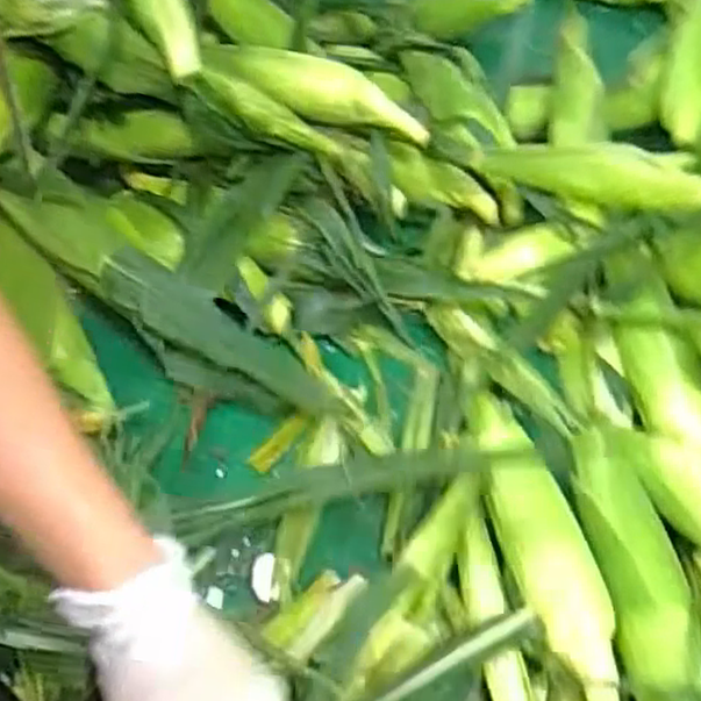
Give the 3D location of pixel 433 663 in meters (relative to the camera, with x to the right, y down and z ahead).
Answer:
(0.049, 0.188, 0.504)

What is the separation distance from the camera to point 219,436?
2.105ft

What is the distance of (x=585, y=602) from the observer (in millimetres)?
546

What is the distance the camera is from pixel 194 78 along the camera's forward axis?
0.674 meters

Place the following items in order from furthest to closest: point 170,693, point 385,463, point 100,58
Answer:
point 100,58 > point 385,463 > point 170,693

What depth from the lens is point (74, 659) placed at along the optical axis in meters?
0.469

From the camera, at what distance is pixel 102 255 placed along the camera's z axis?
65.2 cm

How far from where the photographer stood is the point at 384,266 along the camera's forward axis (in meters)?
0.708

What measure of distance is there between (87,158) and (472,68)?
38.6 cm

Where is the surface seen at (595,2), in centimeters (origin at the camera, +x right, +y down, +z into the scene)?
(31.8, -45.1, 106.5)

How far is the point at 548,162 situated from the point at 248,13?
1.075 ft

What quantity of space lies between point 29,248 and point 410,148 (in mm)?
350

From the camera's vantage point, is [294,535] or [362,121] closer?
[294,535]

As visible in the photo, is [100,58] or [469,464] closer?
[469,464]

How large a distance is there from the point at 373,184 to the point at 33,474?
45.3 cm

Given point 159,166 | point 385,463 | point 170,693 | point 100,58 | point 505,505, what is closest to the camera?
point 170,693

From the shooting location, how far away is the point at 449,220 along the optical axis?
77.7 cm

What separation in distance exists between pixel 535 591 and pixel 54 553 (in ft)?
1.077

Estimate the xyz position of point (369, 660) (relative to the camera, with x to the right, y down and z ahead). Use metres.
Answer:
(0.011, 0.192, 0.520)

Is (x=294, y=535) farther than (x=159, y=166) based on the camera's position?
No

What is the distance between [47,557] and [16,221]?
389mm

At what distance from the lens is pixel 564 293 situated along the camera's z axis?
27.75 inches

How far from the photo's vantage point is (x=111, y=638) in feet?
1.105
